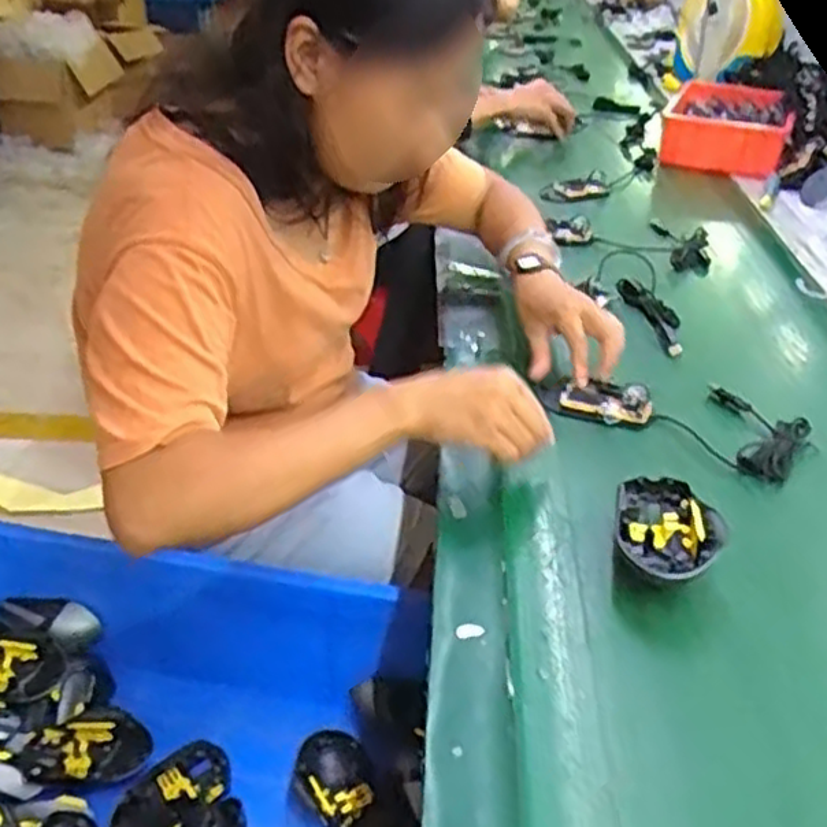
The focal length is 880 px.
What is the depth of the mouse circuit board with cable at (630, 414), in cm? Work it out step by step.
Edges: (535, 387), (792, 470)
Physical size ≈ 25.2 cm
Apparent size = √((792 − 535)² + (470 − 387)²) = 270 px
Distance = focal length × physical size ÷ apparent size = 880 × 25.2 ÷ 270 = 82.1 cm
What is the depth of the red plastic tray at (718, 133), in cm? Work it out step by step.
Edges: (661, 116), (791, 134)
Physical size ≈ 22.9 cm
Apparent size = √((791 − 661)² + (134 − 116)²) = 131 px
Distance = focal length × physical size ÷ apparent size = 880 × 22.9 ÷ 131 = 153.8 cm
